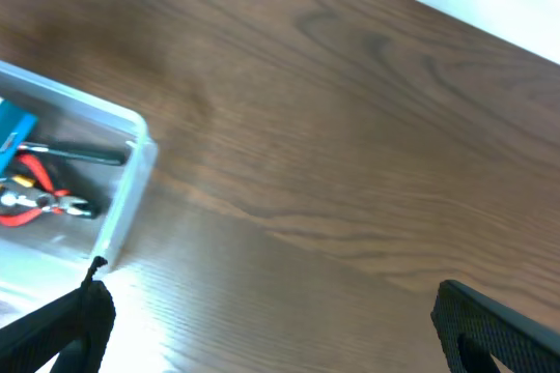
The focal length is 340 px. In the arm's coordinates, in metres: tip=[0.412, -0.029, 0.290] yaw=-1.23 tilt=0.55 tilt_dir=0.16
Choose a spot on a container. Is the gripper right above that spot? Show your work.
Container: pixel (21, 264)
Where the gripper would land: (244, 244)
Gap right in the image ≈ -0.248 m
Gap up in the image ≈ -0.022 m
Image right, in the arm's axes = (cos(yaw), sin(yaw)) = (cos(-1.23), sin(-1.23)) = (0.334, -0.942)
Image up, in the arm's axes = (-sin(yaw), cos(yaw)) = (0.942, 0.334)
Move = gap right × image right + gap up × image up = -0.248 × (0.334, -0.942) + (-0.022) × (0.942, 0.334) = (-0.104, 0.226) m
Goal = tip + move = (0.412, -0.029) + (-0.104, 0.226) = (0.308, 0.197) m
Distance to move = √((-0.104)² + 0.226²) = 0.249 m
Lined up (within 0.02 m)? 0.249 ≥ 0.02, so no
